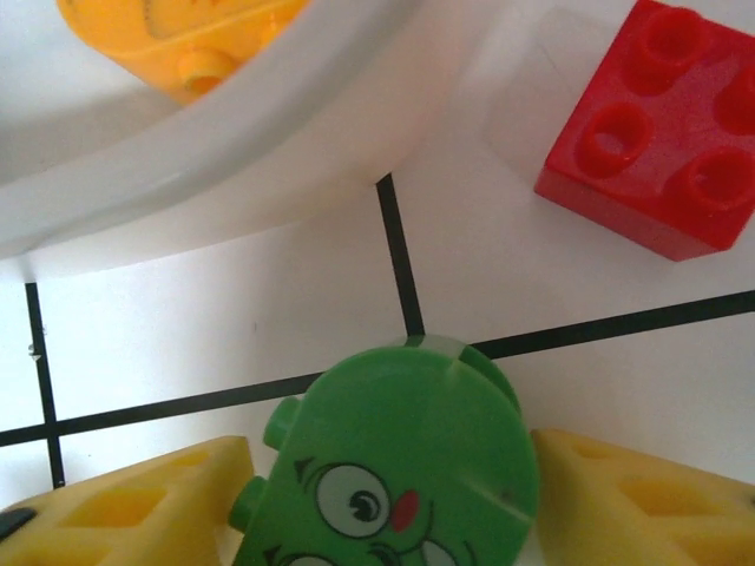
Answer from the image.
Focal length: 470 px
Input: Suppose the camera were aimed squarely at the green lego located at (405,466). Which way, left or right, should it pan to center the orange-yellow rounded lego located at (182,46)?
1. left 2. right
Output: 1
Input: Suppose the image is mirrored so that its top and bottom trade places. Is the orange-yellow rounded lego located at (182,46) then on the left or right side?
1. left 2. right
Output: 1
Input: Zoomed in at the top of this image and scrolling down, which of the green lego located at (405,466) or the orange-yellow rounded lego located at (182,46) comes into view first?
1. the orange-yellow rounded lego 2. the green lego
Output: 1
